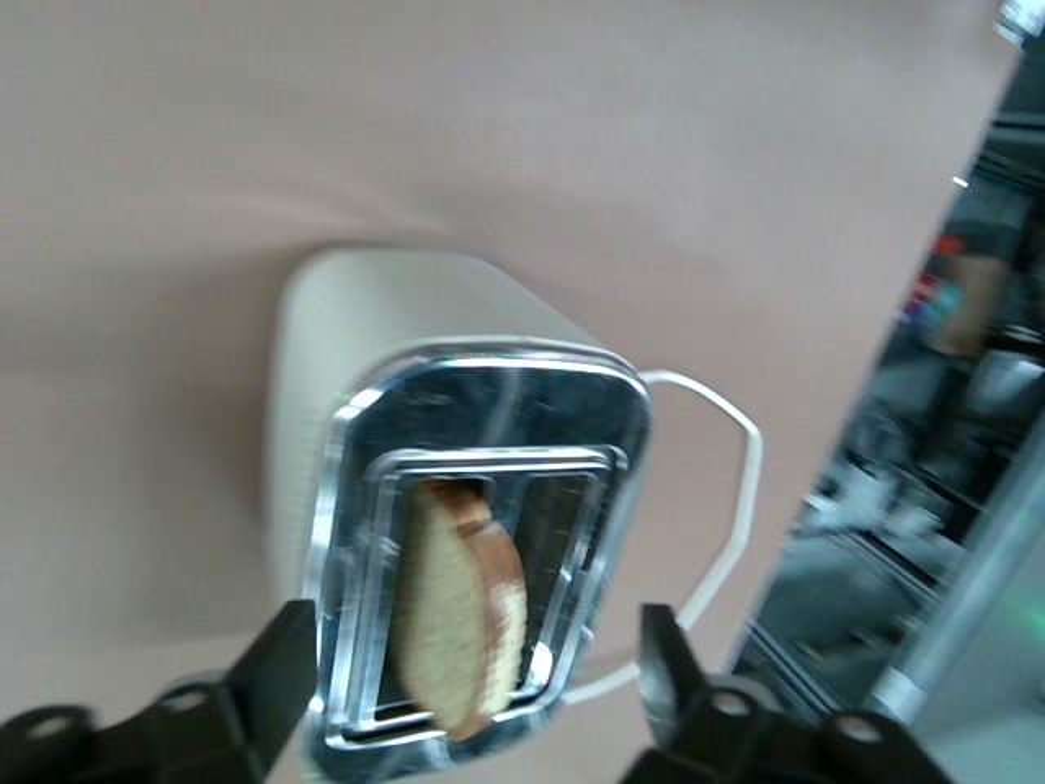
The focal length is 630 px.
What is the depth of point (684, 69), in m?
0.414
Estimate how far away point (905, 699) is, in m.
1.171
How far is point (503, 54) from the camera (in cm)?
36.3
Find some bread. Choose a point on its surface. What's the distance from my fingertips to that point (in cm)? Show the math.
Where the fingertips would meet: at (485, 624), depth ≈ 16.4 cm
Bread: at (462, 608), depth ≈ 24.9 cm
Ahead = object depth - fingertip depth = 24.9 - 16.4 = 8.5 cm
Right of the fingertips ≈ -1.4 cm
Down from the fingertips ≈ 2.5 cm
Straight-line distance = sqrt(ahead^2 + right^2 + down^2) = sqrt(8.5^2 + (-1.4)^2 + 2.5^2) = 9.0 cm
